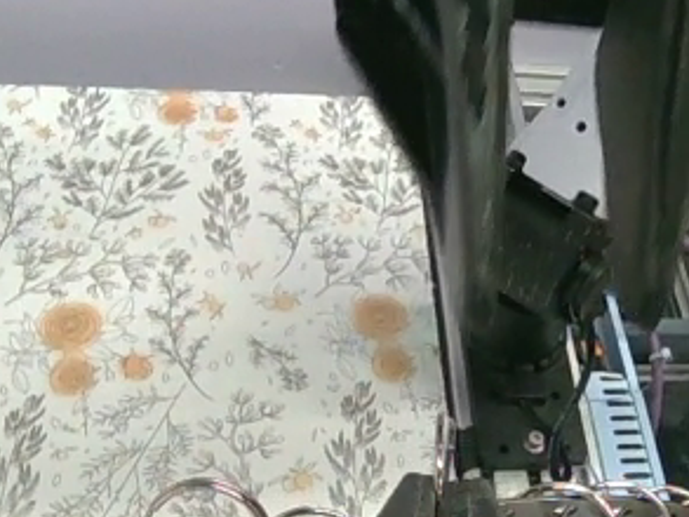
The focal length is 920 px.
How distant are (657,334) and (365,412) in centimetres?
22.3

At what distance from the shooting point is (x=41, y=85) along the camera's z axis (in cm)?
78.6

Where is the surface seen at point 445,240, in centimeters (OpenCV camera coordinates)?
(1.5, -0.3, 13.8)

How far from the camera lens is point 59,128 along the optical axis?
2.460 feet

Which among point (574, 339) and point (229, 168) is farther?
point (229, 168)

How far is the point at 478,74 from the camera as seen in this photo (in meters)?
0.128

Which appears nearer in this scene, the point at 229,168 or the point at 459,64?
the point at 459,64

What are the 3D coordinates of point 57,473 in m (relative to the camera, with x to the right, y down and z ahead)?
(-0.167, 0.127, 0.546)

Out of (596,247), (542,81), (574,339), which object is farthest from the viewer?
(542,81)

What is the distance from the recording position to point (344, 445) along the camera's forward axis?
22.21 inches

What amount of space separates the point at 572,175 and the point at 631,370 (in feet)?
0.611

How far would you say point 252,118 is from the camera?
770 mm

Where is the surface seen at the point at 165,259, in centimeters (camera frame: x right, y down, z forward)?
(-12.3, 0.3, 66.3)

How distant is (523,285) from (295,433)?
0.564 ft

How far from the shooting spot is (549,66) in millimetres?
806

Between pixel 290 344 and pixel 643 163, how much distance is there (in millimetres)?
496

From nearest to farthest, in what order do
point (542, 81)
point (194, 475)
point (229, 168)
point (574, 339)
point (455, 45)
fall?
point (455, 45), point (194, 475), point (574, 339), point (229, 168), point (542, 81)

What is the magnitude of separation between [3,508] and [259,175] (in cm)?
31.3

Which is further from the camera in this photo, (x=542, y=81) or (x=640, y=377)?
(x=542, y=81)

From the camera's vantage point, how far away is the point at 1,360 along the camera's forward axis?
1.966 ft

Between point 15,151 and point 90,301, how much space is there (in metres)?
0.164

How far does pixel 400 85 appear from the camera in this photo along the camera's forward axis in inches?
6.41

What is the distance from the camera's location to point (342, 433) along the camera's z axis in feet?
1.872
